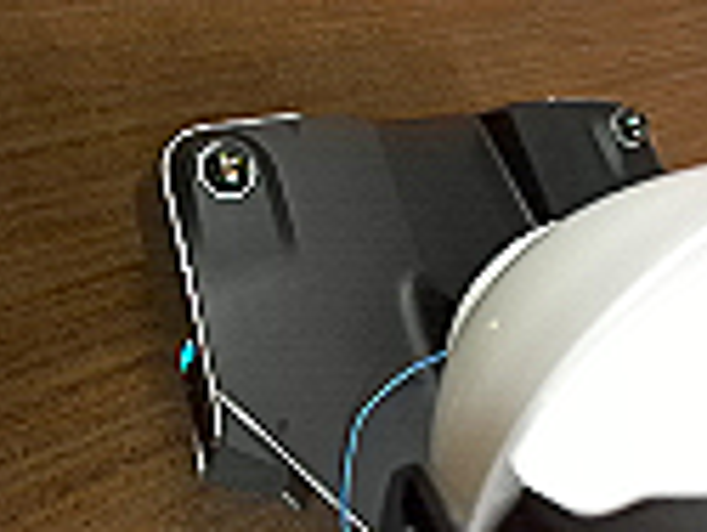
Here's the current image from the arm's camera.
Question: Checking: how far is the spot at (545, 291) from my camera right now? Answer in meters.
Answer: It's roughly 0.138 m from the lens.

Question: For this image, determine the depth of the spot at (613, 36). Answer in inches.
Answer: About 45.6 in.

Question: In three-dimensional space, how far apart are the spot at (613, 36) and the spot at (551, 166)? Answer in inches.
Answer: I'd say 29.5 in.

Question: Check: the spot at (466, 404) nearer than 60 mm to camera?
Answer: no

